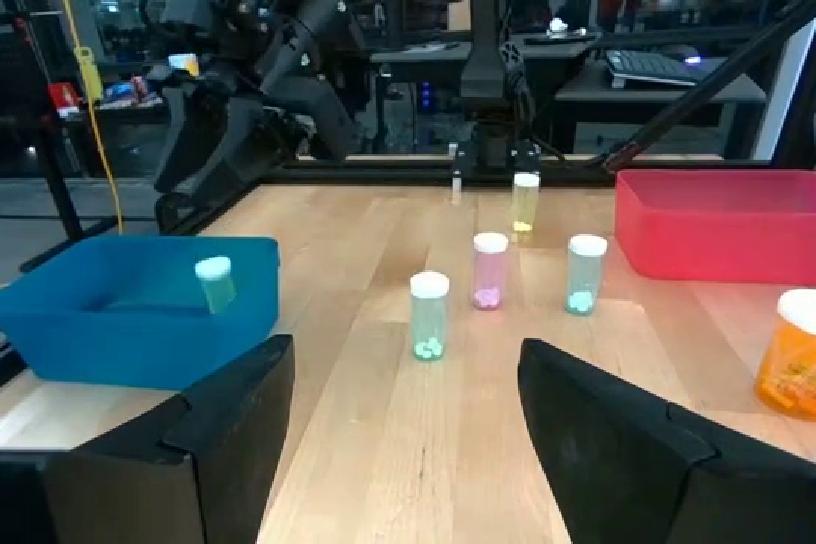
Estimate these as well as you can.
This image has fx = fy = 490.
If the small pale bottle at column 213, row 269 is nudged a bit to the right in the camera view, does the horizontal gap between it and the orange bottle at column 801, row 369 shrink?
a) yes
b) no
a
If a printer prints this photo starting from its top edge, which of the orange bottle at column 801, row 369 or the small pale bottle at column 213, row 269 gets printed first?
a) the orange bottle
b) the small pale bottle
b
To keep the small pale bottle at column 213, row 269 from colliding with the orange bottle at column 801, row 369, which sideways direction in the image should it not be moved, right or left?
a) left
b) right
b
If objects in the photo were listed from top to bottom, which of the small pale bottle at column 213, row 269 or the orange bottle at column 801, row 369 would come later?
a) the small pale bottle
b) the orange bottle
b
